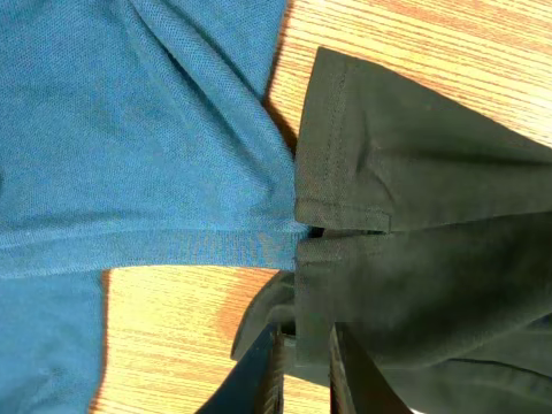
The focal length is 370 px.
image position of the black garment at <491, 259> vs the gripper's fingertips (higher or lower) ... higher
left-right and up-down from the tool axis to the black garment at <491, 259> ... 0.095 m right and 0.037 m down
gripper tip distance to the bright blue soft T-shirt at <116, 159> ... 0.133 m
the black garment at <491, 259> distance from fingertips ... 0.136 m
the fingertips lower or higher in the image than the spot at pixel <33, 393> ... higher
